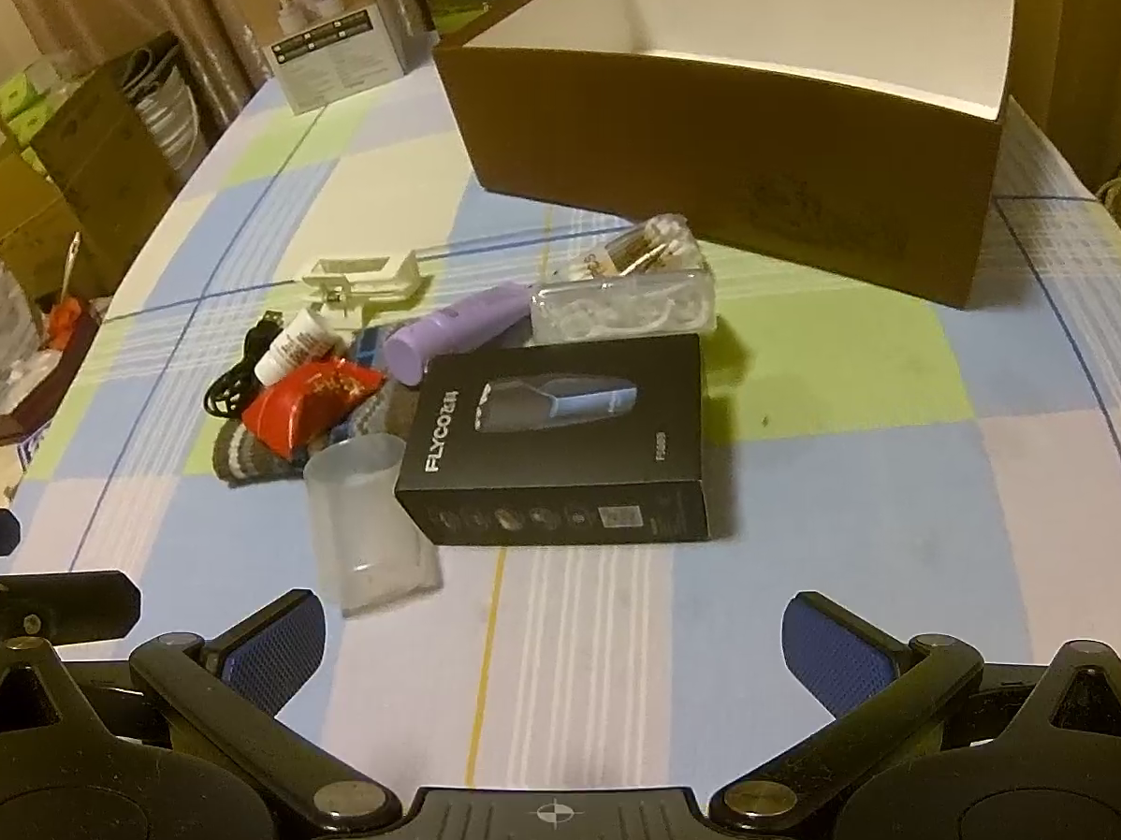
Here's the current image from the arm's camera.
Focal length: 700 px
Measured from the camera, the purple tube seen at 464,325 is 0.35 metres away.
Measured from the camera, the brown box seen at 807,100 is 0.29 metres away.
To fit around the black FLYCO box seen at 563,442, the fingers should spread 0.09 metres.
